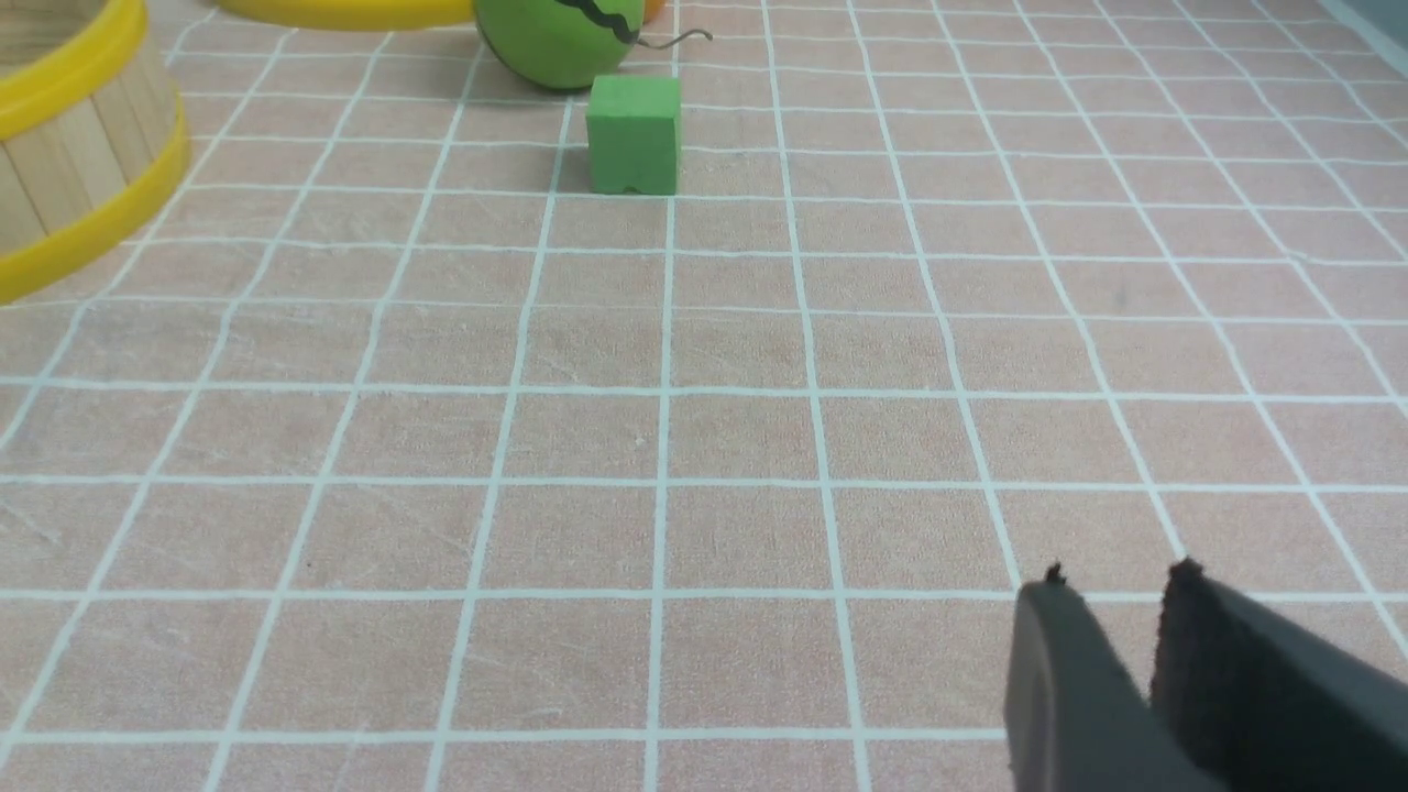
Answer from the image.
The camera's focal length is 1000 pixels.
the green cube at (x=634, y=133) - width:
1.4 in
